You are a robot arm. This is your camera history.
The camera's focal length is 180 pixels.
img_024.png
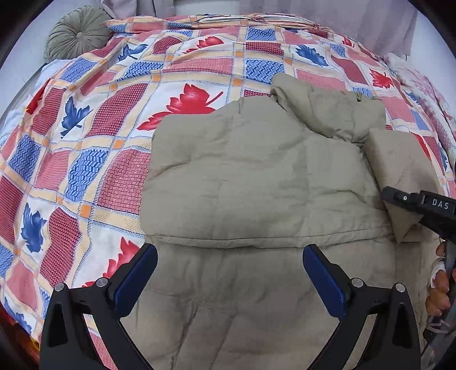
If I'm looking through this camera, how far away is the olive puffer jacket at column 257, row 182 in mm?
182
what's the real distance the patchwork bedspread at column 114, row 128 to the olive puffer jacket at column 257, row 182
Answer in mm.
260
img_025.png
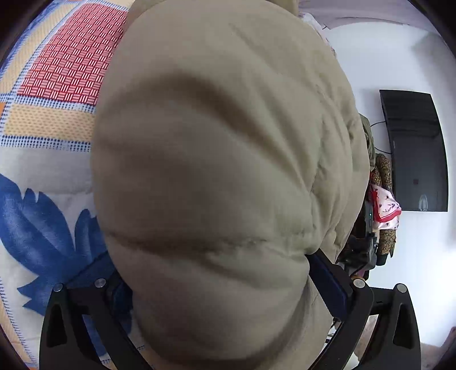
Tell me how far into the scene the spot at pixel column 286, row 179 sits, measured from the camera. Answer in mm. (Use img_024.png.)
185
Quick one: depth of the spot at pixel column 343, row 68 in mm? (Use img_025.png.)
687
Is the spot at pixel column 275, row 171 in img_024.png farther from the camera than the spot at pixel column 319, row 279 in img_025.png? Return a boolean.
True
